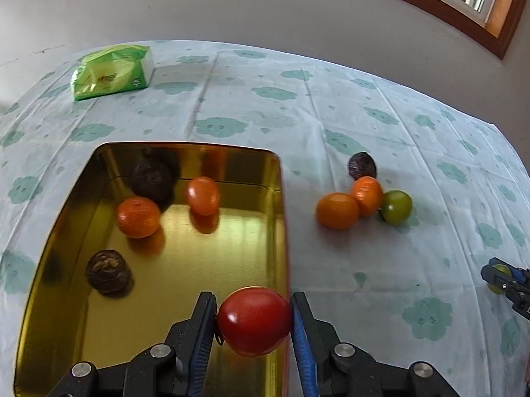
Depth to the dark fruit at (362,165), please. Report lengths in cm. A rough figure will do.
The dark fruit at (362,165) sits about 27cm away.
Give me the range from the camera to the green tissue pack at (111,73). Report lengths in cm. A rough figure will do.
The green tissue pack at (111,73) sits about 33cm away.
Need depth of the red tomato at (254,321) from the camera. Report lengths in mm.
It's roughly 100mm from the lens.
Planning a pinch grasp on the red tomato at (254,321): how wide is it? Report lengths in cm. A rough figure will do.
Around 3cm across.
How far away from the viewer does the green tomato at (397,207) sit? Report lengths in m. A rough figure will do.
0.24m, roughly.
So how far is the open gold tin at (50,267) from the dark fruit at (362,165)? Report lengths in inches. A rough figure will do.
Close to 12in.
